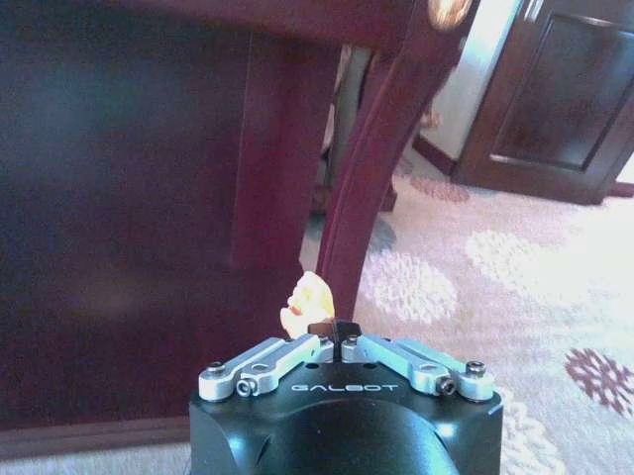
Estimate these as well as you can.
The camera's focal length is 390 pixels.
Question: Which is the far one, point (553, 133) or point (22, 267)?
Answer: Point (553, 133).

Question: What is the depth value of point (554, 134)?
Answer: 1.80m.

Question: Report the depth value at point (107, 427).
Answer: 0.58m.

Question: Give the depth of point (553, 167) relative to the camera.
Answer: 1.87m.

